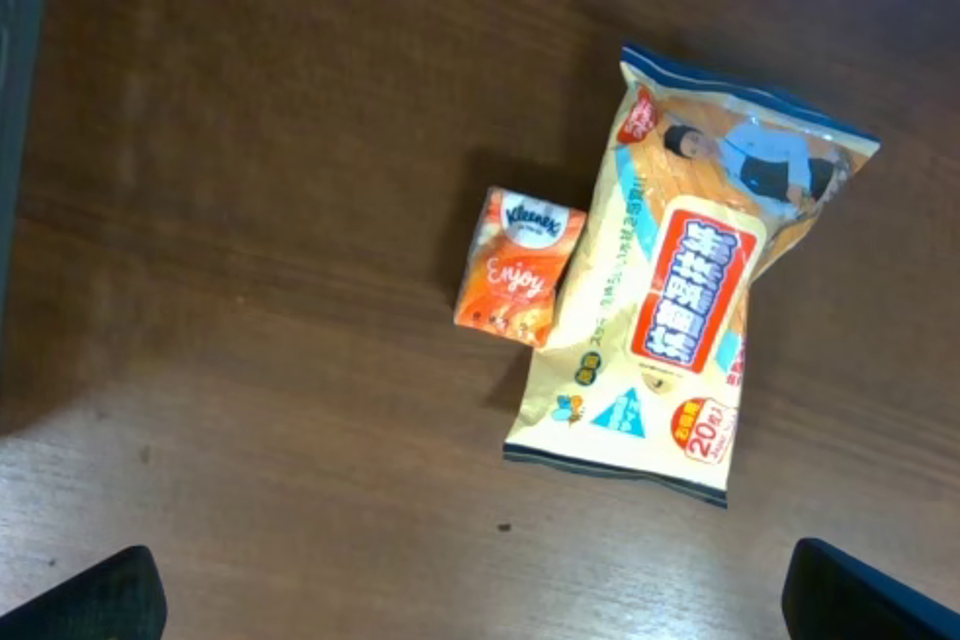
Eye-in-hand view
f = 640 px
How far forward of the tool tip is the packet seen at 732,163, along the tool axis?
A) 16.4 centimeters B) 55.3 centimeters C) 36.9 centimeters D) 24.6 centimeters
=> D)
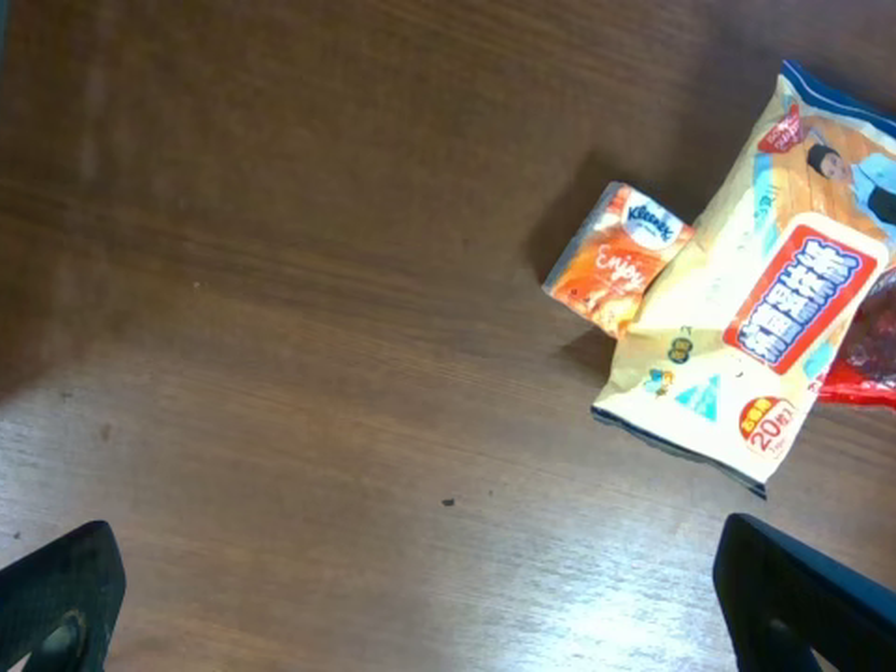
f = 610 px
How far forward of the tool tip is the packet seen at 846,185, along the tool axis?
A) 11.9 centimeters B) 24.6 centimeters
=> B)
